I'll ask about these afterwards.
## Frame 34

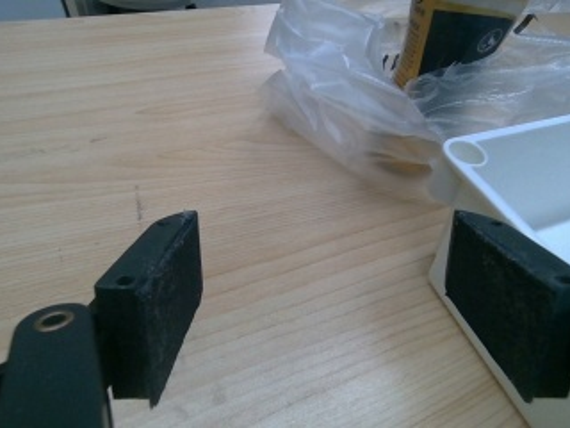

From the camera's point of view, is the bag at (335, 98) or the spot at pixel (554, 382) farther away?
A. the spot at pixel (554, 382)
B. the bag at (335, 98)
B
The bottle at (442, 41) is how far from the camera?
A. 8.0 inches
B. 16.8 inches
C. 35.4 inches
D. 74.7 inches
A
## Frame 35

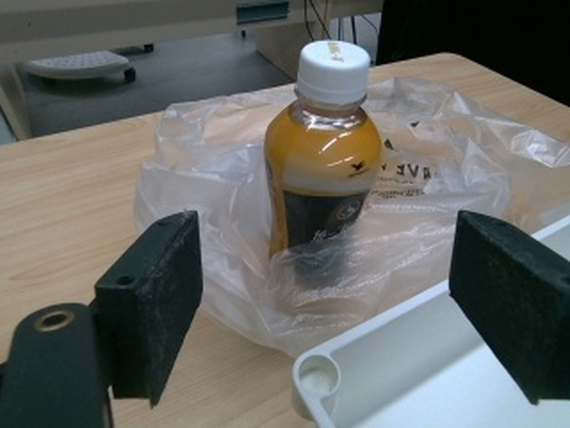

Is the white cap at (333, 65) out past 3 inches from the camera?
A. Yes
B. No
A
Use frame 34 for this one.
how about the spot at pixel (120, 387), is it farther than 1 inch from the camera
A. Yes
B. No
A
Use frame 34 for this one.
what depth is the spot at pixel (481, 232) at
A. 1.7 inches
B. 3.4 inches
B
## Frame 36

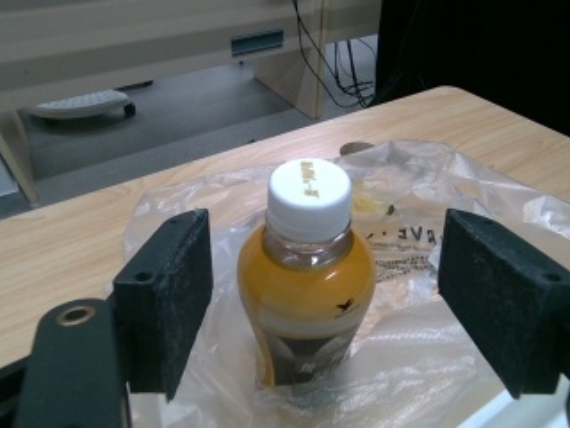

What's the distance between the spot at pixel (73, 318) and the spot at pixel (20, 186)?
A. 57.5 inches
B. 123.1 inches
A
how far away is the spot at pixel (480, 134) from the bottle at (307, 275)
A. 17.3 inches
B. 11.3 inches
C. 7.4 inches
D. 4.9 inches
A
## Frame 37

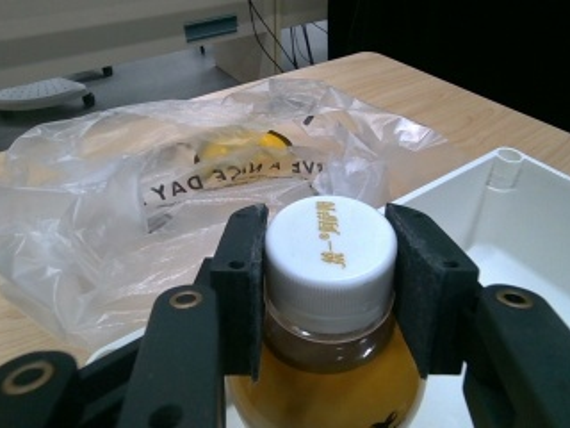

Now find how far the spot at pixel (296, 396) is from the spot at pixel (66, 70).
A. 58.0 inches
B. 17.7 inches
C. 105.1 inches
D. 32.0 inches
A
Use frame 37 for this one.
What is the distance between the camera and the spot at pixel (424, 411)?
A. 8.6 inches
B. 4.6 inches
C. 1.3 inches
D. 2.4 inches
A
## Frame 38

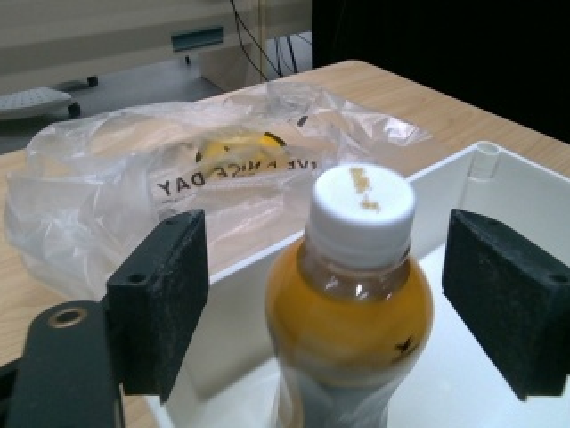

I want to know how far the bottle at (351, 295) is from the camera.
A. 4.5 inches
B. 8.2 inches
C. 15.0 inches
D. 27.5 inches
A
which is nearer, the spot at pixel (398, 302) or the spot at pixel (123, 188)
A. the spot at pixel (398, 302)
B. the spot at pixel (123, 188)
A
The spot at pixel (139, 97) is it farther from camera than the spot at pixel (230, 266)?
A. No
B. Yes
B
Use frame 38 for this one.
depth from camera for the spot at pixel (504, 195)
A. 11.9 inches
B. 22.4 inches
A
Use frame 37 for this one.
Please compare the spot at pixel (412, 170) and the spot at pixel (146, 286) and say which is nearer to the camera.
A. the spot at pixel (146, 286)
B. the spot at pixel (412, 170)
A
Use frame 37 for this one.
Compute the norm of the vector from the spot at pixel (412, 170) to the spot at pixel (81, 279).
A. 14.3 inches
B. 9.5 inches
B
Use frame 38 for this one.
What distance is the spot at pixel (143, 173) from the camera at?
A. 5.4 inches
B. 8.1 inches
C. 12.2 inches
C
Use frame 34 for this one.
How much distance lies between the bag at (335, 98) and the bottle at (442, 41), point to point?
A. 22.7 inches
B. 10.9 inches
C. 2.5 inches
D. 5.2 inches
C
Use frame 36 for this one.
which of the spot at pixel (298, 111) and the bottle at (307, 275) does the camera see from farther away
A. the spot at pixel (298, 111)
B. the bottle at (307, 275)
A
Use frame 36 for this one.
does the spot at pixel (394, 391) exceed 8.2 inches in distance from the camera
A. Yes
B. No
B
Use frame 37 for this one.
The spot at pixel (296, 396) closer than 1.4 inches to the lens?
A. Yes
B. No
B
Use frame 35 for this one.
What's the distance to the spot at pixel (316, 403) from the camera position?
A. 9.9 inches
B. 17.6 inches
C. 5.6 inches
C
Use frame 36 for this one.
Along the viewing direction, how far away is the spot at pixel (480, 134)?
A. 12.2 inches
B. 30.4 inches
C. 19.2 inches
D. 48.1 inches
C
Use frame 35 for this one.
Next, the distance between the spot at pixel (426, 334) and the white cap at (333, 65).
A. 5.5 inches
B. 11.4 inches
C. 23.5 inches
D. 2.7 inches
A
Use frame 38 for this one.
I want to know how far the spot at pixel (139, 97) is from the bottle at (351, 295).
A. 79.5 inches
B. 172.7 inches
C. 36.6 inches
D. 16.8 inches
A
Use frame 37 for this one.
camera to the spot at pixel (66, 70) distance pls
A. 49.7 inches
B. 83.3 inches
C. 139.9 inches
A
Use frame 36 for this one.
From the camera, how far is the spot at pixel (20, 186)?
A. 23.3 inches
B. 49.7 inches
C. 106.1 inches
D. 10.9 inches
B
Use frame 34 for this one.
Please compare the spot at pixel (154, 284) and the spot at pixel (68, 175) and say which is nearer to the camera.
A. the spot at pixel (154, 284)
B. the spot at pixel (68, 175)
A
